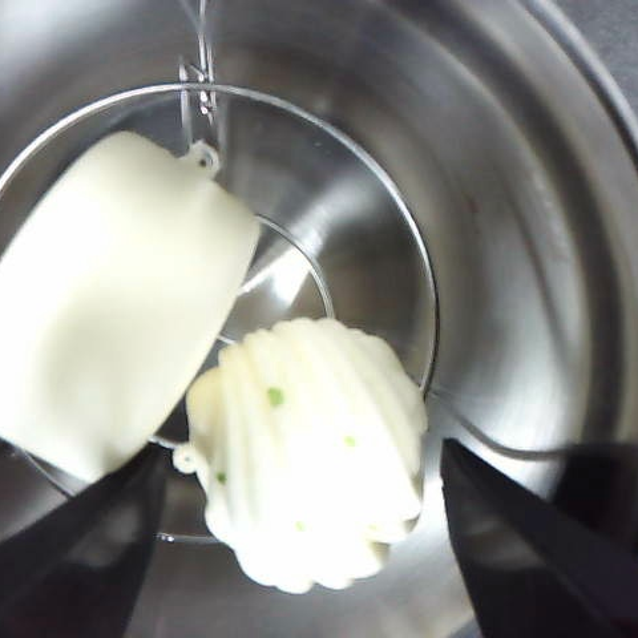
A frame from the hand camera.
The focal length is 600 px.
<question>Judging by the image, how wide do you think the smooth cream bun near (99, 339) is?</question>
<answer>That'd be about 3.7 cm.</answer>
<question>Report the longest visible dimension of the smooth cream bun near (99, 339).</question>
<answer>I'd say 6.4 cm.</answer>
<question>depth from camera for the smooth cream bun near (99, 339)</question>
<answer>The camera is 10.0 cm from the smooth cream bun near (99, 339).</answer>
<question>How far is the smooth cream bun near (99, 339) to the swirled bun near (313, 452)?</question>
<answer>4.4 cm</answer>
